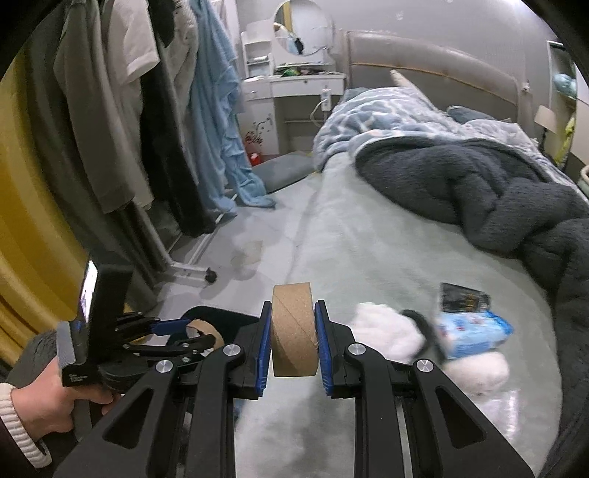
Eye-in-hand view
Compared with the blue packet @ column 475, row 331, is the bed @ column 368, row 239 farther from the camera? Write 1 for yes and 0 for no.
1
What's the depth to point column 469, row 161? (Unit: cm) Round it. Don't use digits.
twenty-five centimetres
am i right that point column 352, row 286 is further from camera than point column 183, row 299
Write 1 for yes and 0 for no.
0
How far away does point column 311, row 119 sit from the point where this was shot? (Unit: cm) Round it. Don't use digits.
one hundred fifty-four centimetres
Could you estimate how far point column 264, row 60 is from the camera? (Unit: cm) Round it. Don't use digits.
one hundred twenty-seven centimetres
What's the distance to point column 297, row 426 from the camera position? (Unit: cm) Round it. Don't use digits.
fifteen centimetres
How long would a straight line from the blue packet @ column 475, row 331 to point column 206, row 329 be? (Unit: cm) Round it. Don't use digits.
twenty-eight centimetres
